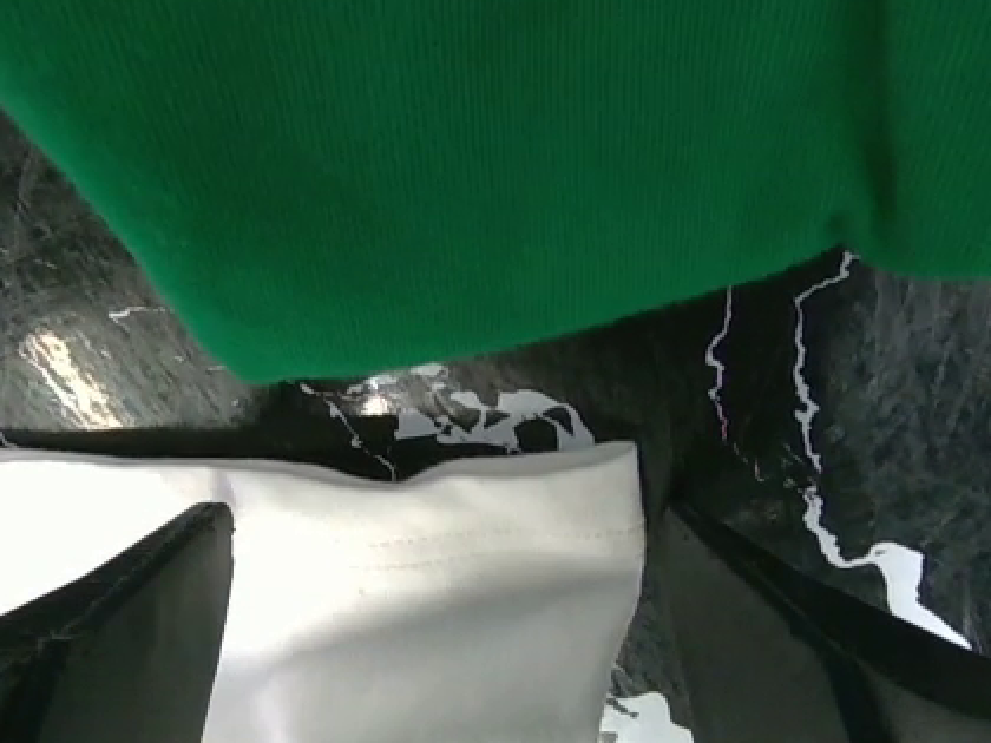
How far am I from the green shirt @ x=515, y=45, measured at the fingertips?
About 3.4 in.
